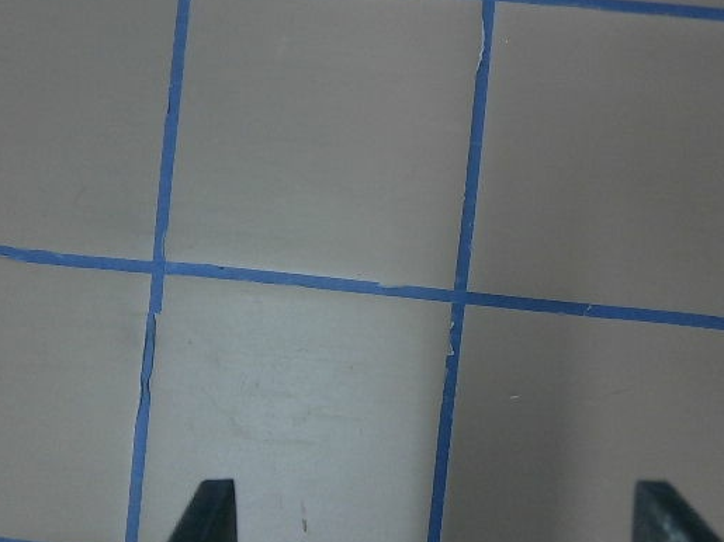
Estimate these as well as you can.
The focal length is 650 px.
Query: is pixel x=210, y=507 nearer to camera compared to pixel x=300, y=448
Answer in JSON.
Result: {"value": true}
Query: Measure pixel x=246, y=410 to pixel x=300, y=448, straight line. In mm, please. Answer in JSON.
Result: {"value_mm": 52}
Query: how far between pixel x=146, y=21 and pixel x=714, y=316
In mm, please. Answer in JSON.
Result: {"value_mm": 505}
Query: Please report the distance between the lens and pixel x=173, y=392. In mm, please. Answer in JSON.
Result: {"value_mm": 529}
Query: the depth at pixel x=714, y=316, in mm? Answer in JSON.
Result: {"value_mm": 501}
